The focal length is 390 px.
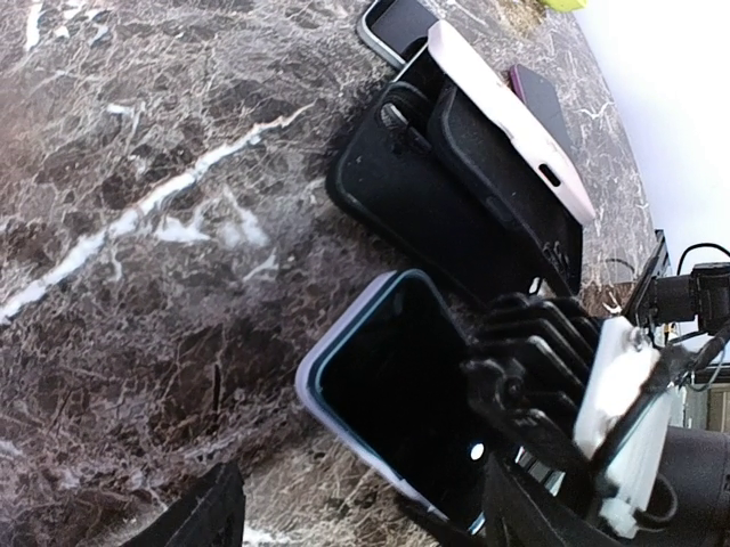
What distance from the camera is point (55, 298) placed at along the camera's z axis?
0.346 ft

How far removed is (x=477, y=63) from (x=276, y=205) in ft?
0.45

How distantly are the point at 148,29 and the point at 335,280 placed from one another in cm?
14.0

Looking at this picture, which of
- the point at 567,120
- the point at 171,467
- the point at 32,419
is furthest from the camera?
the point at 567,120

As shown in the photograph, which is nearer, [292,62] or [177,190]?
[177,190]

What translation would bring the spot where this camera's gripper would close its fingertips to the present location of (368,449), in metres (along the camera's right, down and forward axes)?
(0.003, 0.017, 0.056)

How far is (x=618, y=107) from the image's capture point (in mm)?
507

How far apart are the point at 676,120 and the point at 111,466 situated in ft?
2.50

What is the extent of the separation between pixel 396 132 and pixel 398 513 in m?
0.19

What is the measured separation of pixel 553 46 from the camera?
1.197 feet

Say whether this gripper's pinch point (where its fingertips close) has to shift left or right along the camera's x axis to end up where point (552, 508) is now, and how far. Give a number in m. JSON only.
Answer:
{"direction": "right", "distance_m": 0.037}

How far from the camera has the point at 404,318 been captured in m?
0.16

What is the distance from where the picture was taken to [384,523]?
166 mm

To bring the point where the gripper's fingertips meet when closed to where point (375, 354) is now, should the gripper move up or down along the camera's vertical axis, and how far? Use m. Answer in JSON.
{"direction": "up", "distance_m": 0.022}

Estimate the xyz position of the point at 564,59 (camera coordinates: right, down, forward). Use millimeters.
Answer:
(251, -258, 375)

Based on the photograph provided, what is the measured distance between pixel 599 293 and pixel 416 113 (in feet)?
0.86

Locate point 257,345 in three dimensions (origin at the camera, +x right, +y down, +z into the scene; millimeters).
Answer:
(-37, 27, 145)

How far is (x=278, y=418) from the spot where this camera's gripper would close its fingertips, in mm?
62

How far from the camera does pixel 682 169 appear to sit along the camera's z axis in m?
0.48

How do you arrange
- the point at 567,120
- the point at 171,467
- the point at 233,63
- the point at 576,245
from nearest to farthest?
the point at 171,467, the point at 233,63, the point at 576,245, the point at 567,120

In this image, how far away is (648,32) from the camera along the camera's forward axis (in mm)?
424

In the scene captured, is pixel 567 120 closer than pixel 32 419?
No

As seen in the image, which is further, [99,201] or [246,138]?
[246,138]

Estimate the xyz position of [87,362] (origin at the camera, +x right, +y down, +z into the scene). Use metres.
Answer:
(-0.091, 0.030, 0.109)

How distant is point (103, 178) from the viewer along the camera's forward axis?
0.388 ft

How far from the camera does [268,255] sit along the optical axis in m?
0.15

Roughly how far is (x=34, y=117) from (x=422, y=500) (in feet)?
0.76
